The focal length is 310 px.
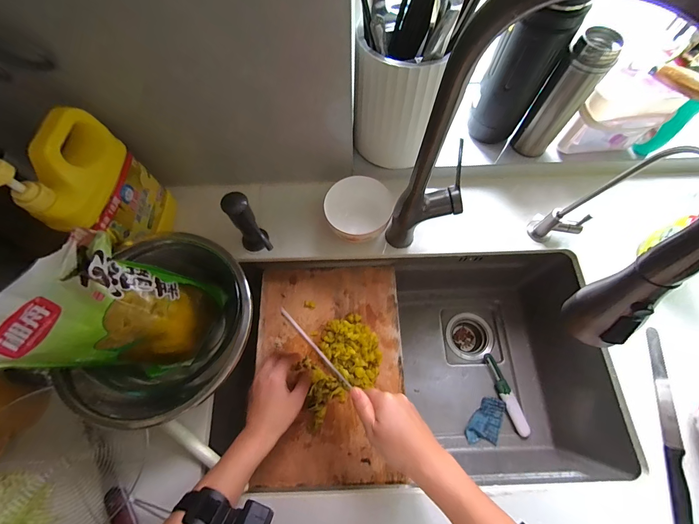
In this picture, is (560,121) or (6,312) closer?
(6,312)

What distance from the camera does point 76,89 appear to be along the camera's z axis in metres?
0.402

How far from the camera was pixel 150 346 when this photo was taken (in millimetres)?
385

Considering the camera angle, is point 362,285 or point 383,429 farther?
point 362,285

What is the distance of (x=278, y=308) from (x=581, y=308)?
0.439 meters

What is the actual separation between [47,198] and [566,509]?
838 mm

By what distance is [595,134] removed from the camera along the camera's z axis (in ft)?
1.749

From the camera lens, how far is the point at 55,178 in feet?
1.186

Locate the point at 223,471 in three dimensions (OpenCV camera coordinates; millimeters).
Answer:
(-150, 250, 364)

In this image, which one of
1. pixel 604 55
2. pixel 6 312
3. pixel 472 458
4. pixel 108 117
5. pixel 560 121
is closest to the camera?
pixel 6 312

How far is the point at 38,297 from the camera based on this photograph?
322 millimetres

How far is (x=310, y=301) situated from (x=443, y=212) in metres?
0.276

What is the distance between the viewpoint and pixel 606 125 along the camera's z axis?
502 millimetres

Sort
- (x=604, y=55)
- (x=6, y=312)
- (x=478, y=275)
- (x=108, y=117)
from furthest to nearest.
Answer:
(x=478, y=275)
(x=108, y=117)
(x=604, y=55)
(x=6, y=312)

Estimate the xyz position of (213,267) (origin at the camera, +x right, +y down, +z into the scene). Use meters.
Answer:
(-0.242, 0.010, 0.545)

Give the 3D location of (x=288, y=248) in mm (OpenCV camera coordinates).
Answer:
(-107, -23, 540)

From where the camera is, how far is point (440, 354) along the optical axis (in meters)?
0.679

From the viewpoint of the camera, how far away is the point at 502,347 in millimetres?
681

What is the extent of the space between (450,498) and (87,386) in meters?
0.447

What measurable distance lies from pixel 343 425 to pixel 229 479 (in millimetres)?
179

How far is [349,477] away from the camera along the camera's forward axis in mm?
457

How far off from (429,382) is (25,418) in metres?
0.672

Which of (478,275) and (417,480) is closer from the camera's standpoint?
(417,480)
